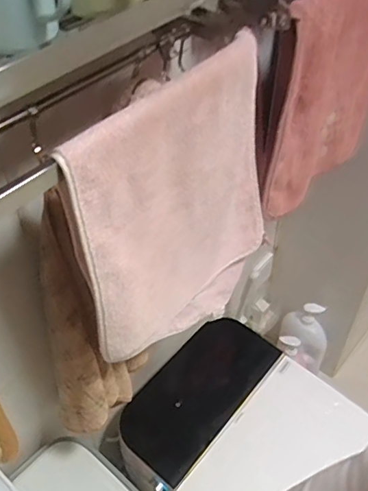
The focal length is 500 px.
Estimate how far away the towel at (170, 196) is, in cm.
61.8
